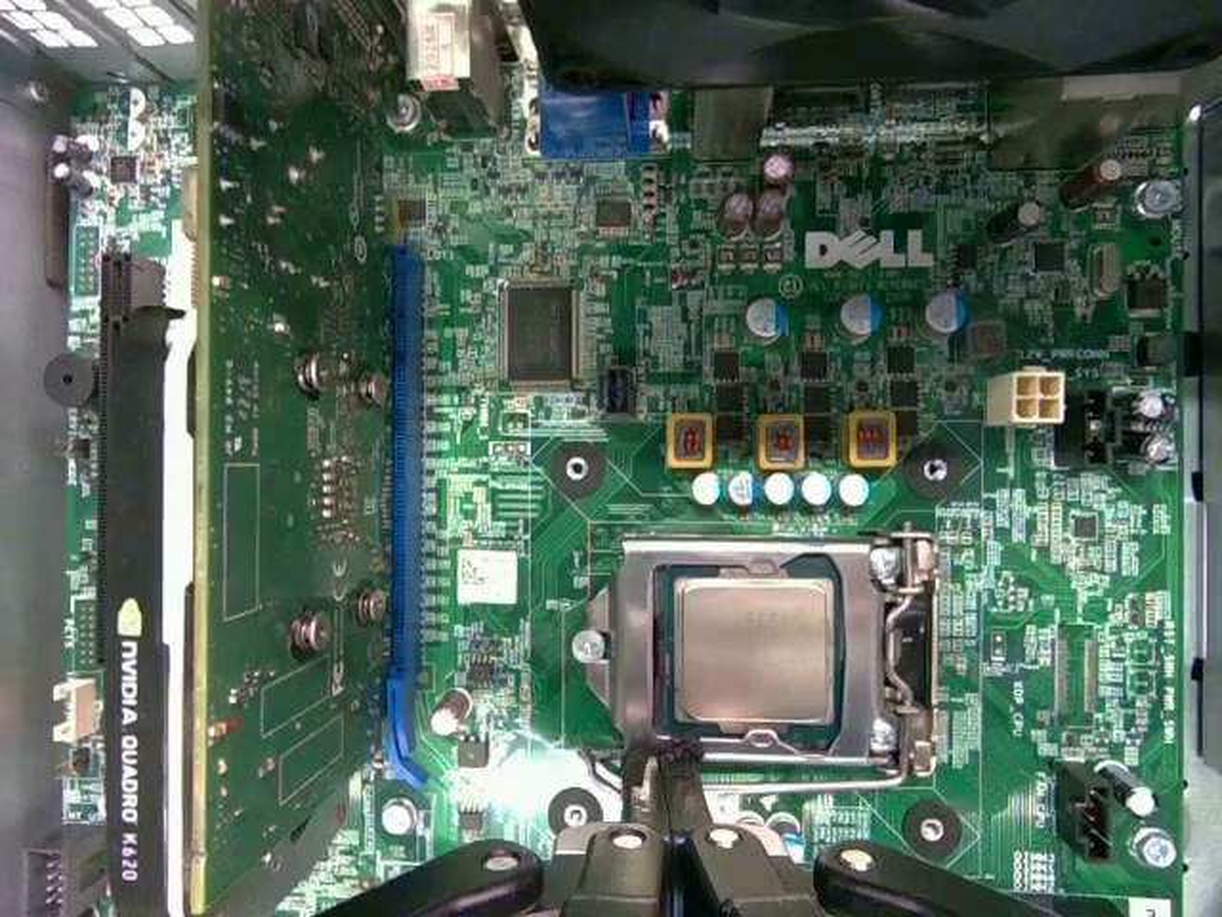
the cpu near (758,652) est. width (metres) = 0.032
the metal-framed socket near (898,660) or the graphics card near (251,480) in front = graphics card
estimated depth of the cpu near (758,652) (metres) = 0.155
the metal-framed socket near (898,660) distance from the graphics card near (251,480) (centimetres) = 12.6
